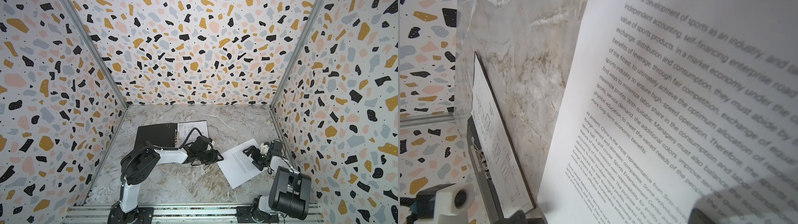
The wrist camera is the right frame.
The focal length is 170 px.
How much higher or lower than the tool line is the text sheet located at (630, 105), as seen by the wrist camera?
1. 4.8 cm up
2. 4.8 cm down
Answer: 1
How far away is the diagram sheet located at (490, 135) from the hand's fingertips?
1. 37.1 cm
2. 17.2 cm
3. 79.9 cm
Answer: 1
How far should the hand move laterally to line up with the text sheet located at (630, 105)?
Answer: 1.7 cm to the right
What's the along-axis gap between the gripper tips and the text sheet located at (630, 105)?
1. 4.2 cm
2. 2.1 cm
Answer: 1
